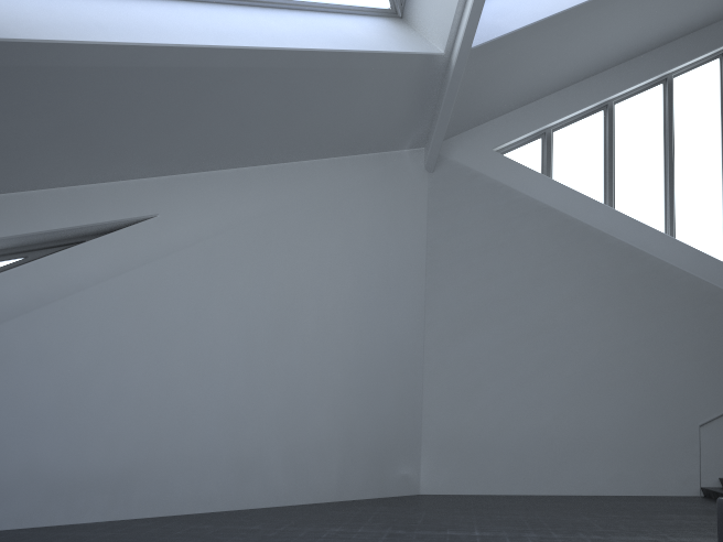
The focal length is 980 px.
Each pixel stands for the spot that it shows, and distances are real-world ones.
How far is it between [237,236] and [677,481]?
9.40m

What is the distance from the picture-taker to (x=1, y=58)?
9.63 m

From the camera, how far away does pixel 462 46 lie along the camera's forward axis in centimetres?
1504

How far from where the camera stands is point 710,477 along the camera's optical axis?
57.1 feet

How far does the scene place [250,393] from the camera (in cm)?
1330

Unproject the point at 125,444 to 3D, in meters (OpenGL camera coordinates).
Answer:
(-2.73, -2.01, -11.59)

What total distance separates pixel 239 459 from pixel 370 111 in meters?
5.61

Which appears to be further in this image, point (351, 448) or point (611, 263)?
point (611, 263)

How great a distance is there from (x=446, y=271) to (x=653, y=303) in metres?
3.98

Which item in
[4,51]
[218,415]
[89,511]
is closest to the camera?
[4,51]

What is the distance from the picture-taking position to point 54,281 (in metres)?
11.0

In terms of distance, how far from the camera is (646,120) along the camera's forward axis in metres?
18.9

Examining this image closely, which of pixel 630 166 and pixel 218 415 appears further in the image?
pixel 630 166

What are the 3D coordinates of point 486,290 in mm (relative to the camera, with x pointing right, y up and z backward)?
(2208, -340, -17121)

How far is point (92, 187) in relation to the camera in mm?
11765

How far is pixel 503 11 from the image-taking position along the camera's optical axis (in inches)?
637

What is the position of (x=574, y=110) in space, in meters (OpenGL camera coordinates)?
(3.97, 2.98, -17.93)

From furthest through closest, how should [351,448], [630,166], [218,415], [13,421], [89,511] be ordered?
[630,166] → [351,448] → [218,415] → [89,511] → [13,421]

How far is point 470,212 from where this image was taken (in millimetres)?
17267

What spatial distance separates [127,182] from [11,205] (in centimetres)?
160

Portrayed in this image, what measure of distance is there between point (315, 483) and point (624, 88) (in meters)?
9.49

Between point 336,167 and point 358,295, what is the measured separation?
6.63ft

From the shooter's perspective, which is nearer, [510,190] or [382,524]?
[382,524]
